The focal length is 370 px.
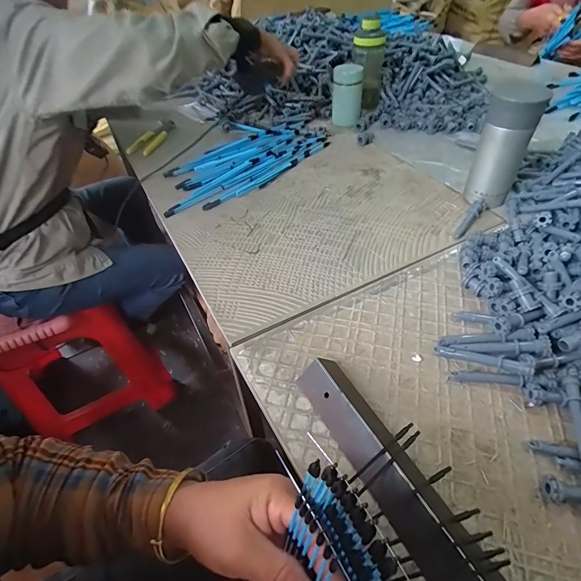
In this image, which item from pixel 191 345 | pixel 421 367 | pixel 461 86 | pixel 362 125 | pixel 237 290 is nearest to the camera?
pixel 421 367

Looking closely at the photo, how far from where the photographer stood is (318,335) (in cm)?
43.9

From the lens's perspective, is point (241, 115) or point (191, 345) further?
point (191, 345)

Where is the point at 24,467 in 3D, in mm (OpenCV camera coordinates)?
(-218, 145, 304)

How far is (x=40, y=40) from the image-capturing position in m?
0.534

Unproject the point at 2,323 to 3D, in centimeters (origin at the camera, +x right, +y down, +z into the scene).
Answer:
(-65.0, 7.5, 83.7)

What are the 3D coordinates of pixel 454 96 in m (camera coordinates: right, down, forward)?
(0.375, -0.444, 0.846)

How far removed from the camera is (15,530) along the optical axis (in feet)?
0.929

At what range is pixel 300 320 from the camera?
1.496ft

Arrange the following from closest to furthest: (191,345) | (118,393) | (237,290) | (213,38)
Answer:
(237,290) → (213,38) → (118,393) → (191,345)

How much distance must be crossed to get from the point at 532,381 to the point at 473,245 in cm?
21.8

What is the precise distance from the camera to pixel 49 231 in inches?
30.33

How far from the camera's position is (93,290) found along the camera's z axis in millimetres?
864

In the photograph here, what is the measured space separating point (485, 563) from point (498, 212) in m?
0.501

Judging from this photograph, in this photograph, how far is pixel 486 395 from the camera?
0.377 meters

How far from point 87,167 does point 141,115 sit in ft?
0.754

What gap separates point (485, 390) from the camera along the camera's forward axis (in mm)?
380

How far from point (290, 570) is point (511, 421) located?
255 millimetres

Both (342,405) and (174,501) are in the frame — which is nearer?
(174,501)

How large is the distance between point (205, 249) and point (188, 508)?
1.213 feet

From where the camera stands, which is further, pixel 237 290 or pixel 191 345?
pixel 191 345

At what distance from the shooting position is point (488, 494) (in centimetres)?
31.2

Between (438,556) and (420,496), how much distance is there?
0.039 m
